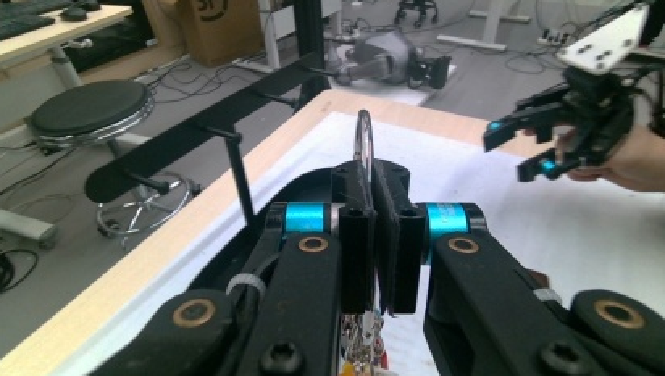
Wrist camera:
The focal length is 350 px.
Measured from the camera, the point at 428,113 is 65.0 cm away.
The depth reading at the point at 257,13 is 241.0 cm.
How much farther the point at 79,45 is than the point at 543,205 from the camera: 104.5 cm.
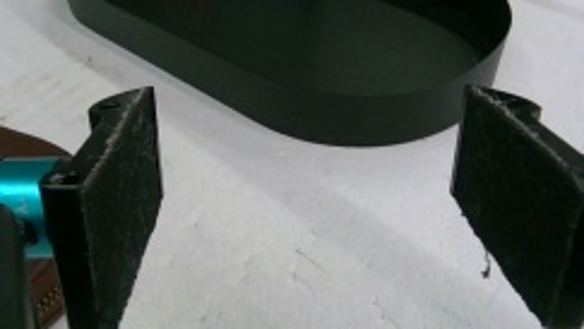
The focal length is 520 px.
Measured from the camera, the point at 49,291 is 17.7 cm away.
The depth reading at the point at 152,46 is 27.5 cm.
